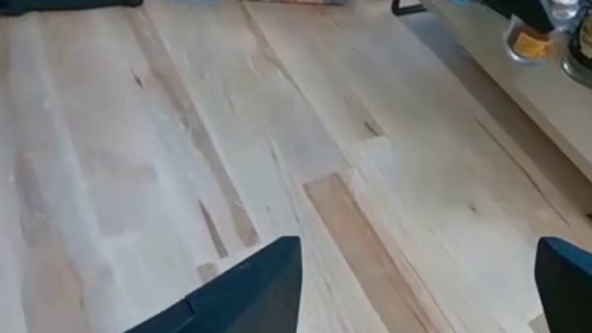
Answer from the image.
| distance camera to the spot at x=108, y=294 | 29.9 centimetres |
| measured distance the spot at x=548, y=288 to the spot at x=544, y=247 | 0.8 centimetres |
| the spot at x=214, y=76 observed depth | 42.7 centimetres |
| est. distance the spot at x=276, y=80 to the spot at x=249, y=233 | 15.4 centimetres |
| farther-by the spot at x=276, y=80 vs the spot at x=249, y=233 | 9.9 centimetres |
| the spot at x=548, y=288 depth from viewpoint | 9.2 centimetres |
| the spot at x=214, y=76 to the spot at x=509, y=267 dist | 28.0 centimetres |
